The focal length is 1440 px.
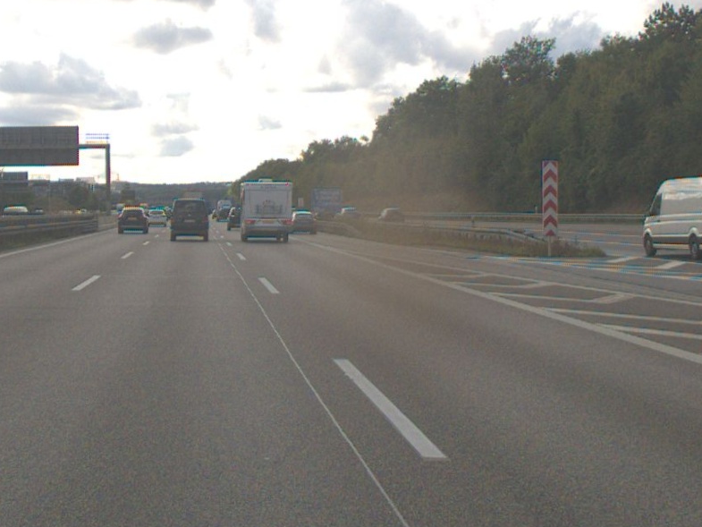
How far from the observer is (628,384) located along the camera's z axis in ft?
42.4

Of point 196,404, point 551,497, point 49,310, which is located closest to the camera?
point 551,497

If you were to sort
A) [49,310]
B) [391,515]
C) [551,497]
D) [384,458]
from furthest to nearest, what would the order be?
[49,310] → [384,458] → [551,497] → [391,515]

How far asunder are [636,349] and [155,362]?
5552 millimetres

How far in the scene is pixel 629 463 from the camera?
9.07 m

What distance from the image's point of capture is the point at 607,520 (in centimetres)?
732

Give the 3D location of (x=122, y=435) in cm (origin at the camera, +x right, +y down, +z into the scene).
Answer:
(-155, 112, 979)

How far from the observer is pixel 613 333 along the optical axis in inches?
728

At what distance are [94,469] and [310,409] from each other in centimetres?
292

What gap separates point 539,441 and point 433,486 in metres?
1.86

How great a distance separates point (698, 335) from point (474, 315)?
12.5ft

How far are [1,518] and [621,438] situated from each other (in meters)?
4.66

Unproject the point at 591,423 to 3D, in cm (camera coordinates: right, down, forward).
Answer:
(173, 110, 1072)

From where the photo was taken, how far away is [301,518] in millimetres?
7286

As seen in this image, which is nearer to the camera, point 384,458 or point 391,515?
point 391,515

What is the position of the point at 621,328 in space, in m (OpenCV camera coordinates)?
(3.49, 0.80, 19.20)

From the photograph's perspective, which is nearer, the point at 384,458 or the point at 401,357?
the point at 384,458

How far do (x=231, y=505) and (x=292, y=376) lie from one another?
19.1 feet

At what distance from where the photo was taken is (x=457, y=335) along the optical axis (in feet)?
58.9

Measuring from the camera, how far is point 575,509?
7.66m

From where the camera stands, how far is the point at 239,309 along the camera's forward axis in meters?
21.6

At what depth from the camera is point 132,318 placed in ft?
63.5

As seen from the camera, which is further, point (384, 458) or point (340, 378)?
point (340, 378)
